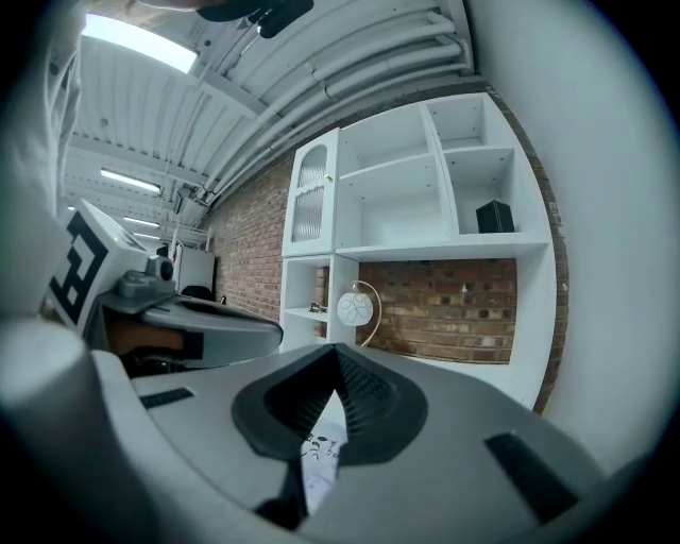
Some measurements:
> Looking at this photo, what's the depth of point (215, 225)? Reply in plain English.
The camera is separated from point (215, 225) by 256 cm.
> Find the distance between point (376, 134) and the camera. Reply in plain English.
As far as I can tell, point (376, 134) is 66 cm from the camera.
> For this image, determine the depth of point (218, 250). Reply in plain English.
From the viewpoint of this photo, point (218, 250) is 225 cm away.
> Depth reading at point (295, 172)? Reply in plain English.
In camera coordinates, point (295, 172) has a depth of 78 cm.
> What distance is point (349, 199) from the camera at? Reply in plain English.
From where the picture was taken, point (349, 199) is about 71 cm away.
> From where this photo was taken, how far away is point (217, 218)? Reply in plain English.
Looking through the camera, point (217, 218) is about 256 cm away.
